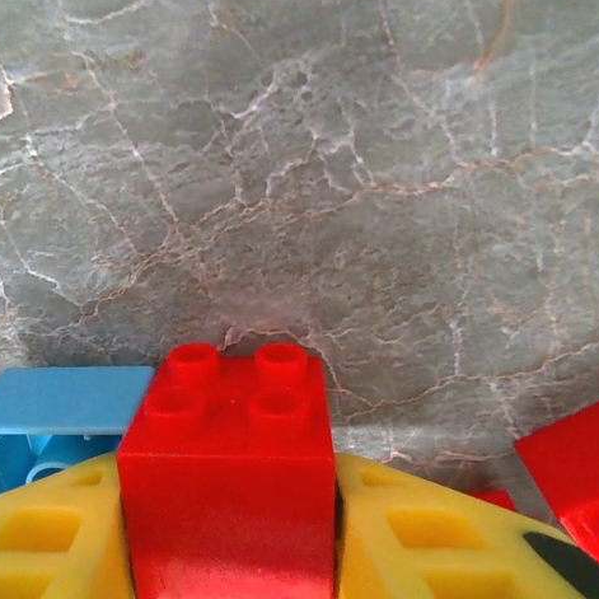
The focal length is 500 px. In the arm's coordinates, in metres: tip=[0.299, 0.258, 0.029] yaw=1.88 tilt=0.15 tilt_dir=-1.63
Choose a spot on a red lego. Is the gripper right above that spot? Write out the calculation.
Red lego: pixel (225, 455)
Going straight down, the gripper lands at: (237, 476)
Gap right in the picture ≈ 0.001 m
Gap up in the picture ≈ 0.019 m
Picture right, in the arm's axes = (cos(yaw), sin(yaw)) = (cos(1.88), sin(1.88)) = (-0.304, 0.953)
Picture up, in the arm's axes = (-sin(yaw), cos(yaw)) = (-0.953, -0.304)
Move = gap right × picture right + gap up × picture up = 0.001 × (-0.304, 0.953) + 0.019 × (-0.953, -0.304) = (-0.018, -0.005) m
New position = tip + move = (0.299, 0.258) + (-0.018, -0.005) = (0.281, 0.253) m
Distance to move = √((-0.018)² + (-0.005)²) = 0.019 m
Lined up (within 0.02 m)? 0.019 < 0.02, so yes
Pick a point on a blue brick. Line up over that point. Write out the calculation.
Blue brick: pixel (40, 421)
Going straight down, the gripper lands at: (237, 476)
Gap right in the picture ≈ -0.035 m
Gap up in the picture ≈ 0.013 m
Picture right, in the arm's axes = (cos(yaw), sin(yaw)) = (cos(1.88), sin(1.88)) = (-0.304, 0.953)
Picture up, in the arm's axes = (-sin(yaw), cos(yaw)) = (-0.953, -0.304)
Move = gap right × picture right + gap up × picture up = -0.035 × (-0.304, 0.953) + 0.013 × (-0.953, -0.304) = (-0.002, -0.037) m
New position = tip + move = (0.299, 0.258) + (-0.002, -0.037) = (0.297, 0.221) m
Distance to move = √((-0.002)² + (-0.037)²) = 0.037 m
Lined up before the move (within 0.02 m)? 0.037 ≥ 0.02, so no
